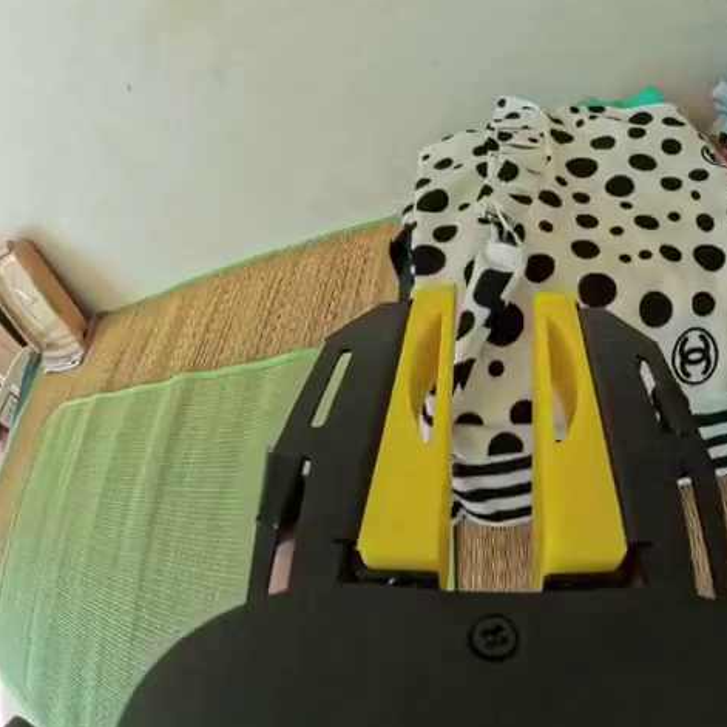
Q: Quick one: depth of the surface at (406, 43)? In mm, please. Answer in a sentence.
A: Looking through the camera, the surface at (406, 43) is about 471 millimetres away.
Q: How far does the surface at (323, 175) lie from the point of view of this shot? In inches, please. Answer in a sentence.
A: Measured from the camera, the surface at (323, 175) is 27.4 inches away.
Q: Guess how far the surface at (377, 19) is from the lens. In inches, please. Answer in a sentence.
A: The range from the camera to the surface at (377, 19) is 17.7 inches.
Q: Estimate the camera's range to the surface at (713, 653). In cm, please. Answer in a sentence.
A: The surface at (713, 653) lies at roughly 3.7 centimetres from the camera.
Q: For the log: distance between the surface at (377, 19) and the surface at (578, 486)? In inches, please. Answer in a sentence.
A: The segment joining the surface at (377, 19) and the surface at (578, 486) has a length of 23.5 inches.
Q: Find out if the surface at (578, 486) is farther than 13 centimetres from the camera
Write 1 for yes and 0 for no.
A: 0
